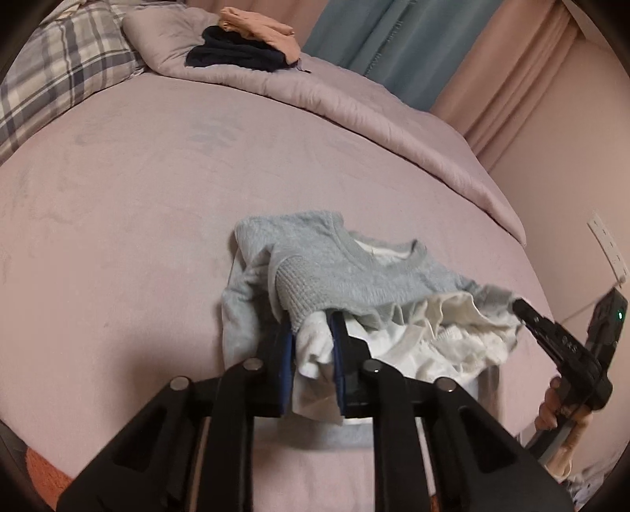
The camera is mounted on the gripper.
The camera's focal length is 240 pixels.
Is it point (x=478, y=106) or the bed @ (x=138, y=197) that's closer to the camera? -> The bed @ (x=138, y=197)
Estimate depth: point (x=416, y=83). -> About 101.8 centimetres
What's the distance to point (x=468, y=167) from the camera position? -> About 77.1 centimetres
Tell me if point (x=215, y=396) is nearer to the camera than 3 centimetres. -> No
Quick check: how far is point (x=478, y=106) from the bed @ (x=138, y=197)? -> About 172.7 centimetres
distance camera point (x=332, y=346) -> About 9.9 centimetres
